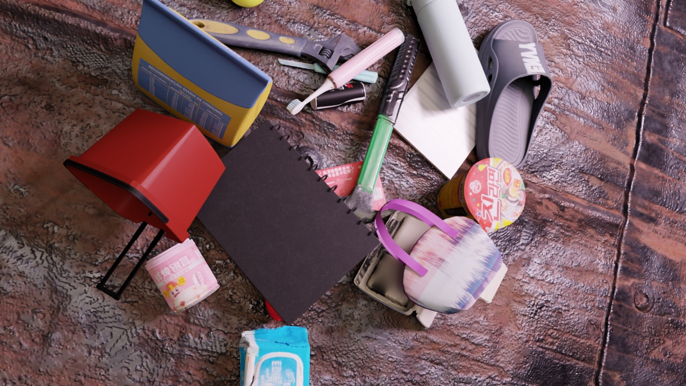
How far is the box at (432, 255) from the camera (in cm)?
73.4
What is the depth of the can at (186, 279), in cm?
63.5
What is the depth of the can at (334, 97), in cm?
74.3
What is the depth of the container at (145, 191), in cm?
58.6
